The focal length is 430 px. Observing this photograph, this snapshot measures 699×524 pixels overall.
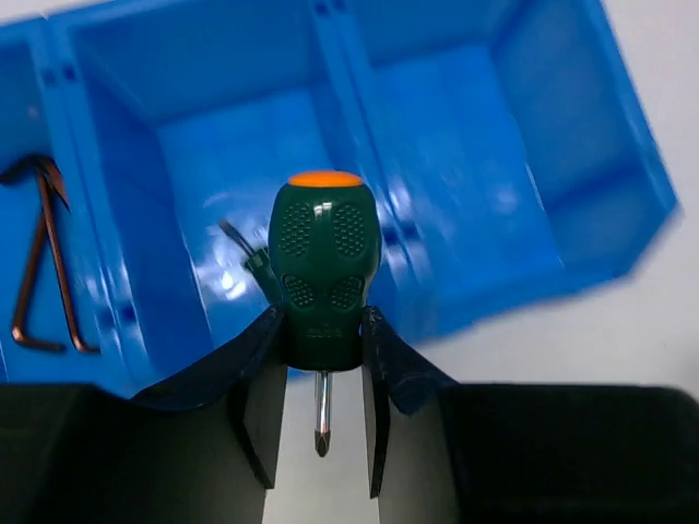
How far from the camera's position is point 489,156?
344 millimetres

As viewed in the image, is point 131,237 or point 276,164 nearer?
point 131,237

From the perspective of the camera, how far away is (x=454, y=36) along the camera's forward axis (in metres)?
0.347

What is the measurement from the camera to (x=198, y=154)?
1.108 feet

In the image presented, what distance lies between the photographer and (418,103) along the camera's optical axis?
347mm

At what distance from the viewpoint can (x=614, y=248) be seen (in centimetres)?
27.6

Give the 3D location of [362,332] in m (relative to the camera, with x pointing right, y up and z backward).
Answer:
(0.006, -0.020, -0.130)

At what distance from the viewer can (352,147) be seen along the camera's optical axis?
231mm

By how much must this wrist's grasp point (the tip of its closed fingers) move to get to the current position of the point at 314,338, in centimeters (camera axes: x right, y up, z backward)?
(-0.3, -0.5, 1.8)

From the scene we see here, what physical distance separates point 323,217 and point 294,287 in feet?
0.076

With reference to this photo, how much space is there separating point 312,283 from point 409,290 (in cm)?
11.3

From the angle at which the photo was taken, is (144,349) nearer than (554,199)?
Yes

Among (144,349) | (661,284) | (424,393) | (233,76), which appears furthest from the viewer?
(661,284)

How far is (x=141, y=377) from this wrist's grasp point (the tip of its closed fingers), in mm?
123

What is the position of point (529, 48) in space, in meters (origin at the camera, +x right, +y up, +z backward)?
(0.131, 0.152, -0.297)

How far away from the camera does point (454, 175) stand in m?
0.342

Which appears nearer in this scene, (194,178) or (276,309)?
(276,309)

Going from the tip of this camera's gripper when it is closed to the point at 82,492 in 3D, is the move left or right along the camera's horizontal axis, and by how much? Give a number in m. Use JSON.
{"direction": "left", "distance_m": 0.018}

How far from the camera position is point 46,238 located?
0.326 meters

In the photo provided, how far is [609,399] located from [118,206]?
0.252m

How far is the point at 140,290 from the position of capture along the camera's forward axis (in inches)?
9.09

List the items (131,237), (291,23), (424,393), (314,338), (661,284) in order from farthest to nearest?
(661,284)
(291,23)
(131,237)
(314,338)
(424,393)

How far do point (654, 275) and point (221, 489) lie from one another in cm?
38.8

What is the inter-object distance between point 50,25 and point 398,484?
28.8cm

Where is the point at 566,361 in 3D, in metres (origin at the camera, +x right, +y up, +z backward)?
(0.177, -0.075, -0.334)

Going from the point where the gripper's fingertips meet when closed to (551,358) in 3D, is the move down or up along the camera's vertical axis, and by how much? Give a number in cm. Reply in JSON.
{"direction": "down", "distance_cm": 5.6}

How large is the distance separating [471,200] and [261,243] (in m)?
0.169
